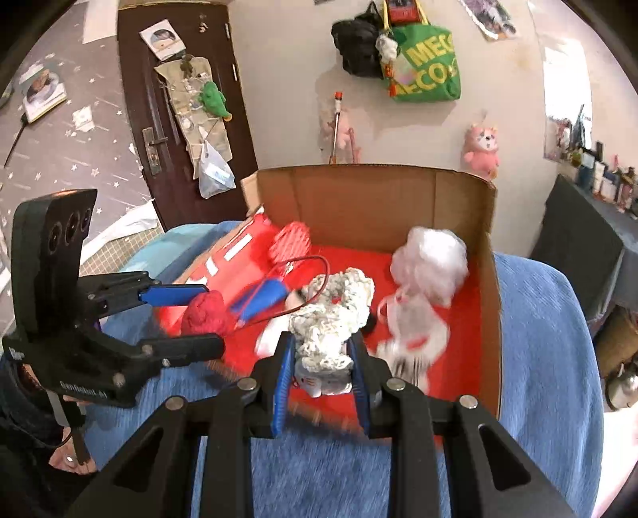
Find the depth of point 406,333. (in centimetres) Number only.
23.9
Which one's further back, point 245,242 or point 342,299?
point 245,242
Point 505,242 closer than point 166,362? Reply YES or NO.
NO
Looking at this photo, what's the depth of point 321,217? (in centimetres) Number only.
37.3
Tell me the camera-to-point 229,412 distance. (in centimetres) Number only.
6.2
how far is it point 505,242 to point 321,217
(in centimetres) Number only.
120.5
